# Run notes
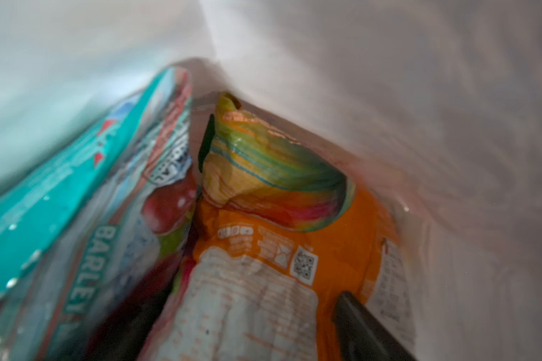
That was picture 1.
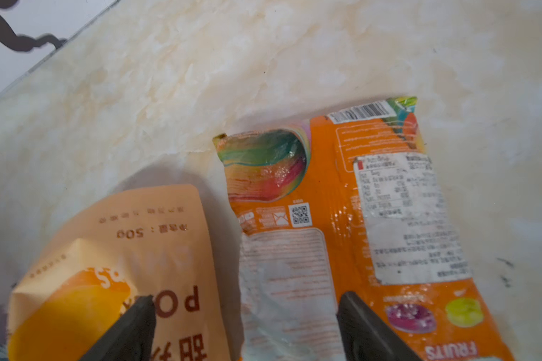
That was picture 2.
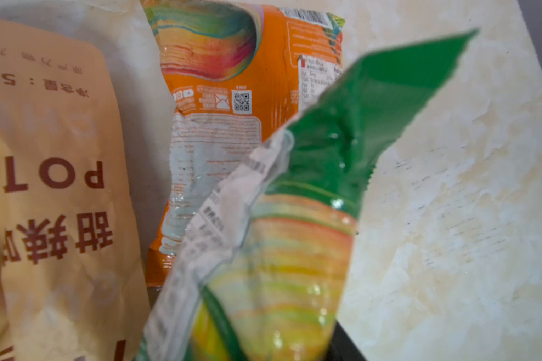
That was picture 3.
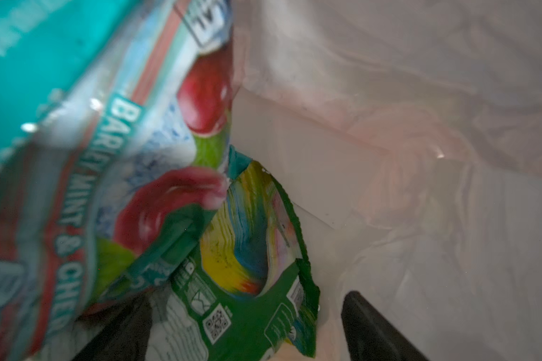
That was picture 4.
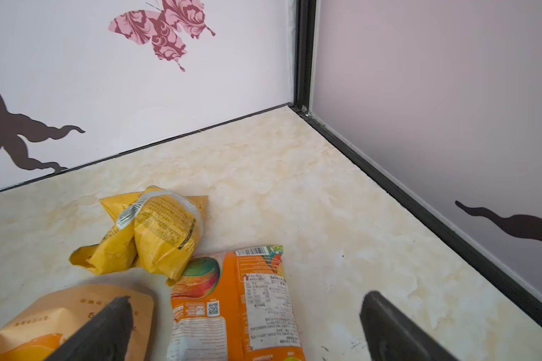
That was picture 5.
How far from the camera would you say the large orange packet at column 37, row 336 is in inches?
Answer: 7.3 inches
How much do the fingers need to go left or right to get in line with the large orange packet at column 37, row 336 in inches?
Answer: 6.3 inches to the left
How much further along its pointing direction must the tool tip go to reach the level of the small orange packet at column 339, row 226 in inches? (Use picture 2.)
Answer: 1.4 inches
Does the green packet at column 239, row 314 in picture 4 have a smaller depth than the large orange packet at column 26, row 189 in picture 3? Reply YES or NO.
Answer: NO
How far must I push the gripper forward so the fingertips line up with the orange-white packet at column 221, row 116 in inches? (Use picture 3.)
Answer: 2.5 inches
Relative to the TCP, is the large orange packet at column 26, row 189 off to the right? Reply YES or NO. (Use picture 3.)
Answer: NO
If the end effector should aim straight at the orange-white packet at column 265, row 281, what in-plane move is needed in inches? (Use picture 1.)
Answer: 0.3 inches to the right, 0.7 inches up
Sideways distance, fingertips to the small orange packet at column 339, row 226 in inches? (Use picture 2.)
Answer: 2.0 inches to the right
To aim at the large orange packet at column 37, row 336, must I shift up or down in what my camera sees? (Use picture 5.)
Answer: down
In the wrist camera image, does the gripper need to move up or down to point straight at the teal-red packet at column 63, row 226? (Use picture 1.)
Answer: up
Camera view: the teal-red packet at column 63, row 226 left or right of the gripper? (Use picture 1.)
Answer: left
